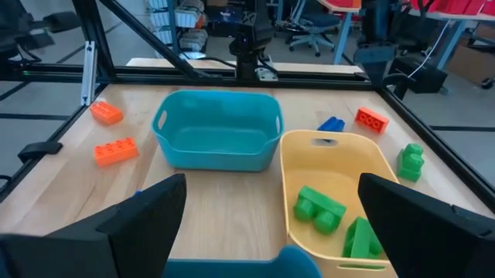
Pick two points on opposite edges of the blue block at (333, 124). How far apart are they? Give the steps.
Actual span ≈ 4.7 cm
Edge pixels: (322, 123), (344, 125)
Span in the image = √((344 − 322)² + (125 − 123)²) = 22 px
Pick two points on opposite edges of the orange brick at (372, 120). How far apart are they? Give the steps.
Actual span ≈ 6.5 cm
Edge pixels: (356, 113), (385, 126)
Span in the image = √((385 − 356)² + (126 − 113)²) = 32 px
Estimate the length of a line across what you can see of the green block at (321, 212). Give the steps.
Actual span ≈ 5.7 cm
Edge pixels: (298, 200), (339, 222)
Span in the image = √((339 − 298)² + (222 − 200)²) = 47 px
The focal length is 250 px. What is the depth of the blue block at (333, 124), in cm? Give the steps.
Depth = focal length × actual span / span in the image = 250 × 4.7 / 22 = 53.4 cm
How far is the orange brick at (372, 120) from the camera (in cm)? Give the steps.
Depth = focal length × actual span / span in the image = 250 × 6.5 / 32 = 50.8 cm
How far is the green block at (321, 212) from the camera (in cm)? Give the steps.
Depth = focal length × actual span / span in the image = 250 × 5.7 / 47 = 30.3 cm
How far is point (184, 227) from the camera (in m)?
0.32
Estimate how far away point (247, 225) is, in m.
0.33
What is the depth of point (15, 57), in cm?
60.8
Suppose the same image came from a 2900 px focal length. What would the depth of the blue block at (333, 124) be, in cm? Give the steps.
Depth = focal length × actual span / span in the image = 2900 × 4.7 / 22 = 619.5 cm
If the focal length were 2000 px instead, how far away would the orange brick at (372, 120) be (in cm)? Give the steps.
Depth = focal length × actual span / span in the image = 2000 × 6.5 / 32 = 406.2 cm
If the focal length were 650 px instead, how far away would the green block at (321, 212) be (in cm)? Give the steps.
Depth = focal length × actual span / span in the image = 650 × 5.7 / 47 = 78.8 cm
